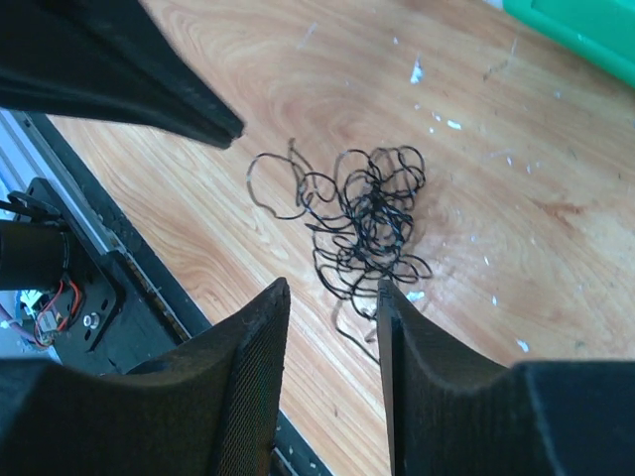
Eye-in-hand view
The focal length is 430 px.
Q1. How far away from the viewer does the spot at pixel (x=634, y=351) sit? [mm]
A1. 182 mm

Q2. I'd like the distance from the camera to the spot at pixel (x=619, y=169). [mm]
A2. 191 mm

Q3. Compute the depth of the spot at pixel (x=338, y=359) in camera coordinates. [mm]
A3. 266 mm

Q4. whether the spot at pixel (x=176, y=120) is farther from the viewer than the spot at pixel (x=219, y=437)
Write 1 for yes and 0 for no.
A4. 1

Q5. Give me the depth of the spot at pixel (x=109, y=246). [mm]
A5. 414 mm

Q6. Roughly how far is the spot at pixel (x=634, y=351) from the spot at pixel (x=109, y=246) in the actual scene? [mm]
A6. 412 mm

